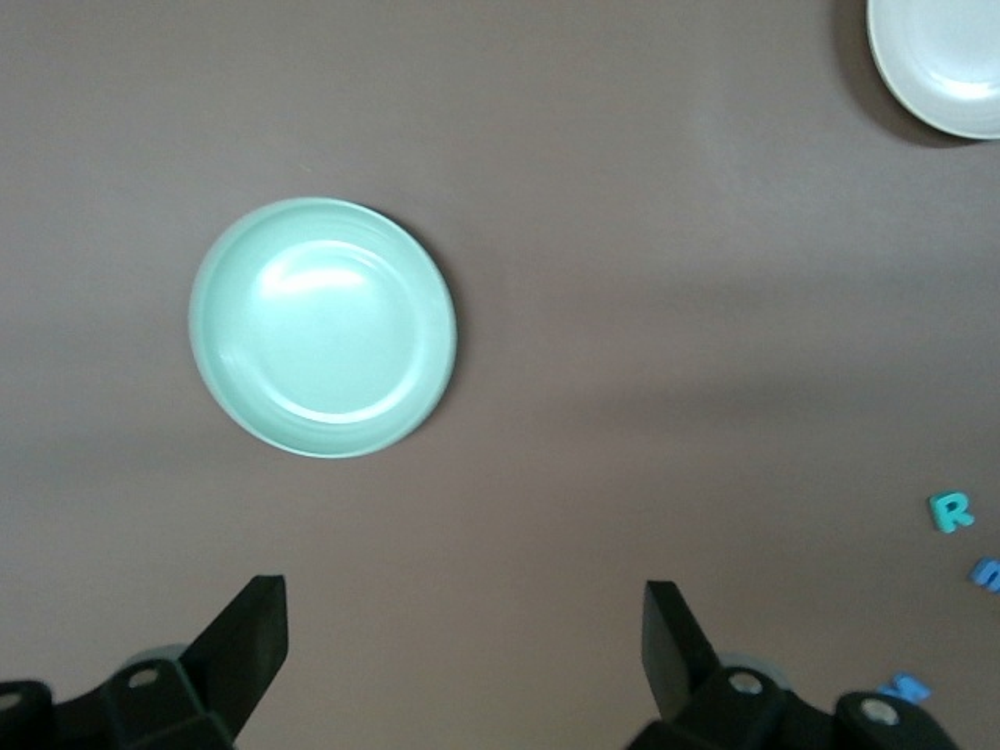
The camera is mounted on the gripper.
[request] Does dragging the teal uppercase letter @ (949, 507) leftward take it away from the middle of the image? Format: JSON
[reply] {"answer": "no"}
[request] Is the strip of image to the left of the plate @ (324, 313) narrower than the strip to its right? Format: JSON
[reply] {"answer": "yes"}
